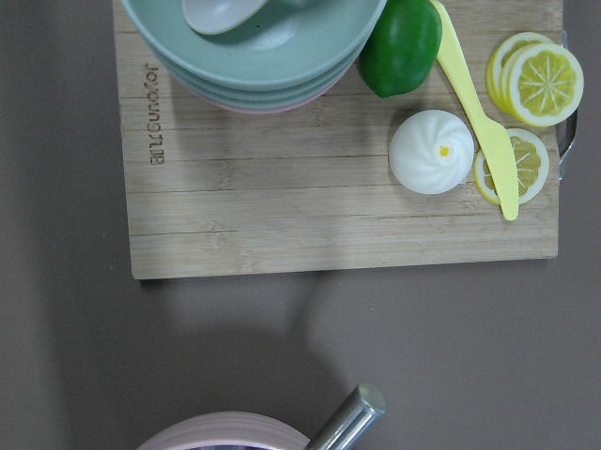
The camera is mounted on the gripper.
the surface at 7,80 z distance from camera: 31.3 centimetres
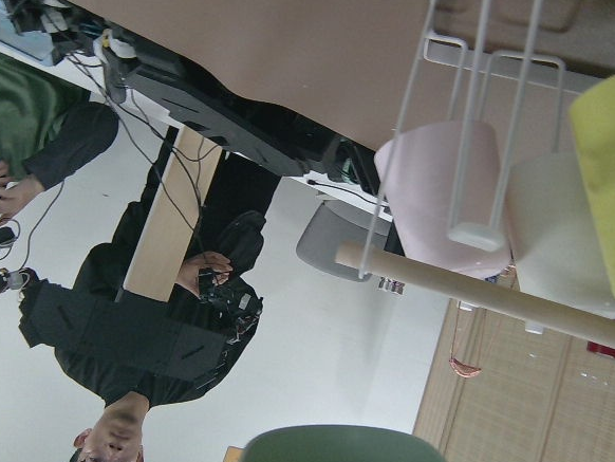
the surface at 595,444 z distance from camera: 128.9 centimetres
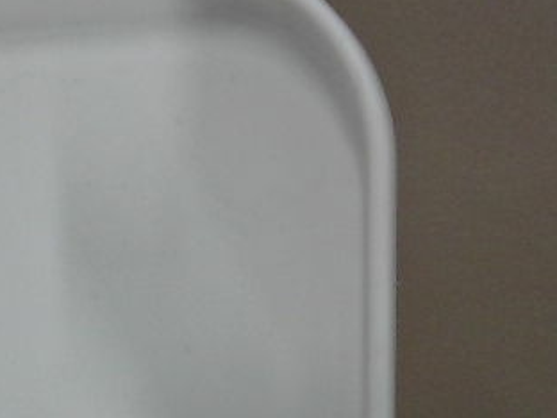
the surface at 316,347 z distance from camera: 18.0 centimetres
